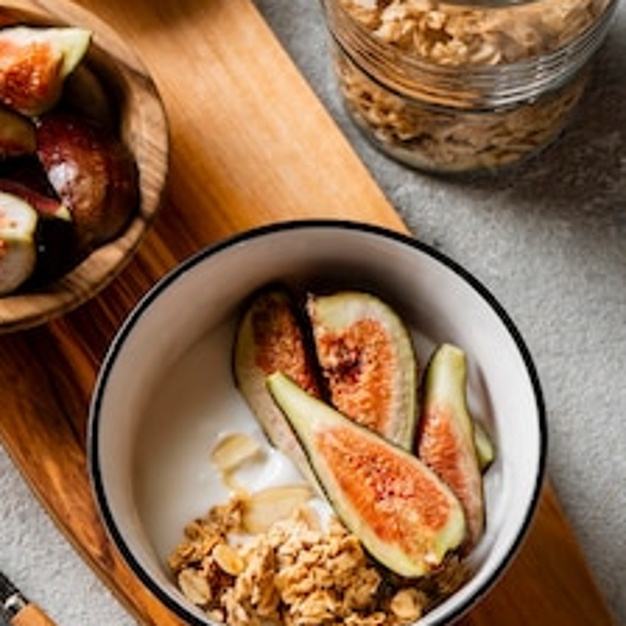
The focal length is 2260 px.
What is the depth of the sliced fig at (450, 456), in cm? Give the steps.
Edge pixels: (442, 344), (473, 545)
True span ~ 6.0 cm
Apparent span = sqrt((473 - 442)**2 + (545 - 344)**2) = 203 px
Depth = focal length * true span / apparent span = 2260 * 6.0 / 203 = 66.8 cm
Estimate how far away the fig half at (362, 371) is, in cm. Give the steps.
Edge pixels: (360, 292), (391, 443)
True span ~ 4.6 cm
Apparent span = sqrt((391 - 360)**2 + (443 - 292)**2) = 154 px
Depth = focal length * true span / apparent span = 2260 * 4.6 / 154 = 67.5 cm
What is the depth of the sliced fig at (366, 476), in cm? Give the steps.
Edge pixels: (268, 379), (448, 558)
True span ~ 7.3 cm
Apparent span = sqrt((448 - 268)**2 + (558 - 379)**2) = 254 px
Depth = focal length * true span / apparent span = 2260 * 7.3 / 254 = 65.0 cm
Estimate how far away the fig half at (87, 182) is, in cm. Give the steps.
Edge pixels: (56, 113), (120, 237)
True span ~ 4.2 cm
Apparent span = sqrt((120 - 56)**2 + (237 - 113)**2) = 140 px
Depth = focal length * true span / apparent span = 2260 * 4.2 / 140 = 67.8 cm
